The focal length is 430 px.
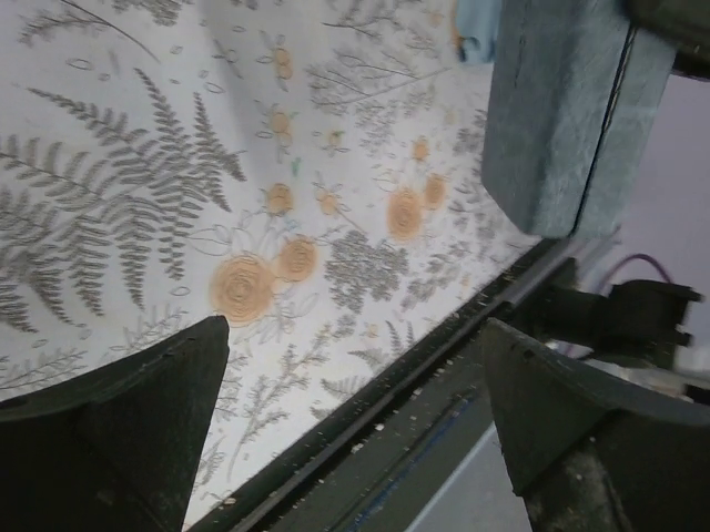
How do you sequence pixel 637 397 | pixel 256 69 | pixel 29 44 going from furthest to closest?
pixel 256 69 → pixel 29 44 → pixel 637 397

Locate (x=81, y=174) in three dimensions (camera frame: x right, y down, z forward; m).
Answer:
(-0.119, -0.041, 0.185)

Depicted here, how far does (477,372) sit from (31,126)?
1.352ft

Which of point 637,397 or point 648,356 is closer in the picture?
point 637,397

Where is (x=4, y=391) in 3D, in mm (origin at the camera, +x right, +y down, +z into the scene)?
(-144, 50, 176)

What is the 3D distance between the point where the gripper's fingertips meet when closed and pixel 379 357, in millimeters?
197

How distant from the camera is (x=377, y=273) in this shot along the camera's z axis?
1.067 feet

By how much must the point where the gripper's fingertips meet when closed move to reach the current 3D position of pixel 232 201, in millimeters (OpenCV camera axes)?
(-66, -57, 87)

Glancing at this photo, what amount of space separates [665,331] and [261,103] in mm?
418

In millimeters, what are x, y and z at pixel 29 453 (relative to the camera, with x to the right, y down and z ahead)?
(-46, 26, 60)

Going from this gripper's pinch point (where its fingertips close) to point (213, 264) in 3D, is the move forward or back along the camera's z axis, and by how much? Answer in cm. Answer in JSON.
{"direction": "forward", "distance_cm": 8.3}

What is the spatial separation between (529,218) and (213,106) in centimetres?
16.5

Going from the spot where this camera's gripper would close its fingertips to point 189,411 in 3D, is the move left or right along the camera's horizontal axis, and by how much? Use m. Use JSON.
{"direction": "left", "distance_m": 0.043}

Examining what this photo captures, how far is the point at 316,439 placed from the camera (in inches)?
11.98

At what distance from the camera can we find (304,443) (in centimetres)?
29.6

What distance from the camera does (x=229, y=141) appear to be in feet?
0.755

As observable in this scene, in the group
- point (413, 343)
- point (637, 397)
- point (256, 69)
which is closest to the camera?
point (637, 397)

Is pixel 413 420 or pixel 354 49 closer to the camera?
pixel 354 49

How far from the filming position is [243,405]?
256 mm

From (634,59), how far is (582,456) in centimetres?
11.4

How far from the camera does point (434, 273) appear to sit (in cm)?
37.6

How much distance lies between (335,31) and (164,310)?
19.7 centimetres

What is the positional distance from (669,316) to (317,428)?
0.357m

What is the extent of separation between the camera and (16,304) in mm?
175

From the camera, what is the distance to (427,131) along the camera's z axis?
13.62 inches

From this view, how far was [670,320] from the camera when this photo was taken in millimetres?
415

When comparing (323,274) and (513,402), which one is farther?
(323,274)
